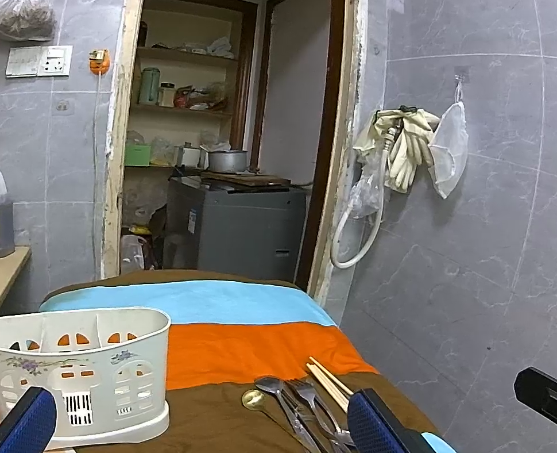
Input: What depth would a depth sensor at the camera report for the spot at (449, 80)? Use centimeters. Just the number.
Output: 89.8
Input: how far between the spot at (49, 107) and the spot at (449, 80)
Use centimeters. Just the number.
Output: 109.3
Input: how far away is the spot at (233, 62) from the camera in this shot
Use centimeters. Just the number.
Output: 218.6
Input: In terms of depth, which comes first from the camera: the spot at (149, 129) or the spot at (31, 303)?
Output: spot at (31, 303)
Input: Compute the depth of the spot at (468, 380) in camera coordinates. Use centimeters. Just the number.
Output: 79.1
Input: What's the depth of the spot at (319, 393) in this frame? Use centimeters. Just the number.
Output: 43.1
